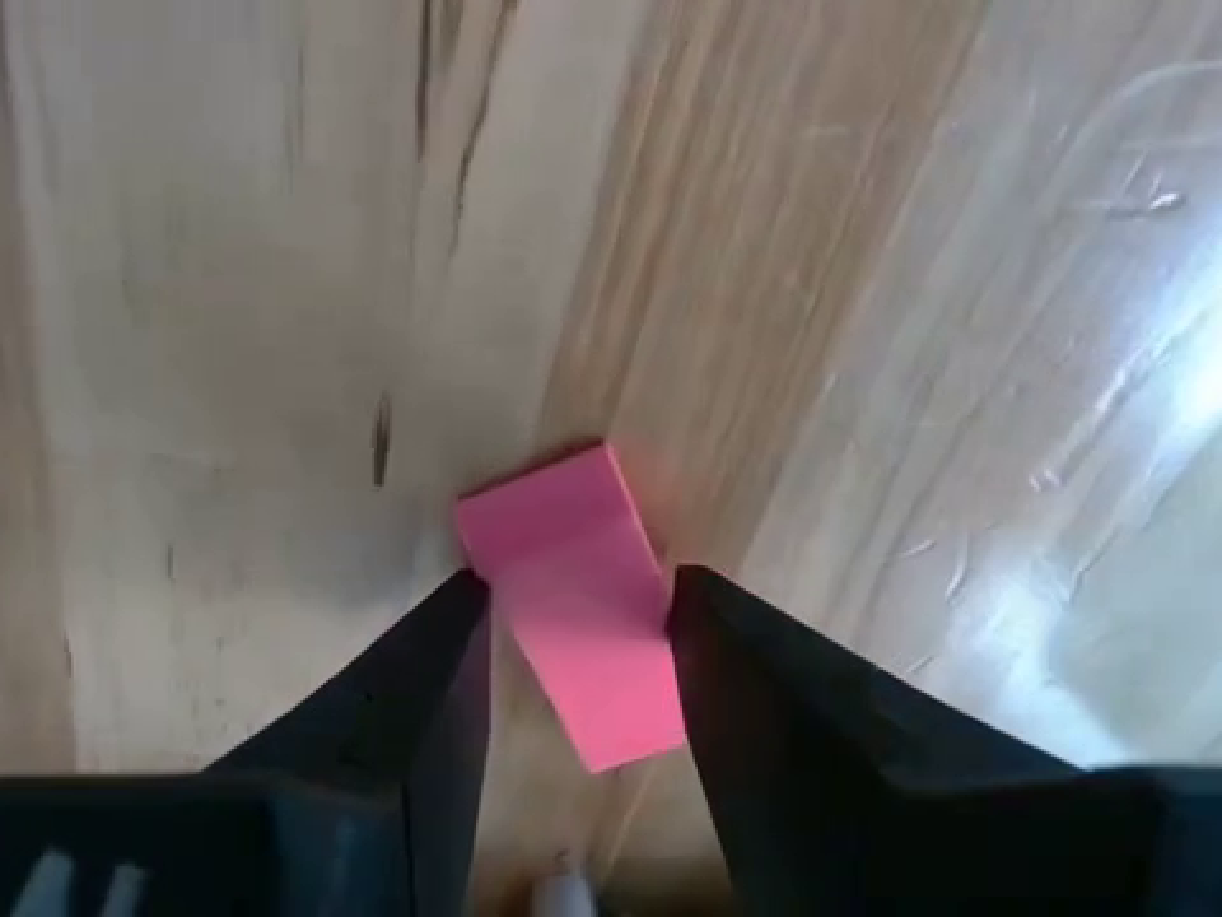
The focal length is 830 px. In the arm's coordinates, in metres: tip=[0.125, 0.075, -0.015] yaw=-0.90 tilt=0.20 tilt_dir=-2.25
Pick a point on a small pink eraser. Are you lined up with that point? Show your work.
Small pink eraser: pixel (553, 533)
Spot straight below the gripper: (593, 601)
Gap right in the picture ≈ -0.005 m
Gap up in the picture ≈ 0.013 m
Picture right, in the arm's axes = (cos(yaw), sin(yaw)) = (cos(-0.90), sin(-0.90)) = (0.622, -0.783)
Picture up, in the arm's axes = (-sin(yaw), cos(yaw)) = (0.783, 0.622)
Move = gap right × picture right + gap up × picture up = -0.005 × (0.622, -0.783) + 0.013 × (0.783, 0.622) = (0.007, 0.012) m
Goal = tip + move = (0.125, 0.075) + (0.007, 0.012) = (0.132, 0.087) m
Distance to move = √(0.007² + 0.012²) = 0.014 m
Lined up (within 0.02 m)? 0.014 < 0.02, so yes
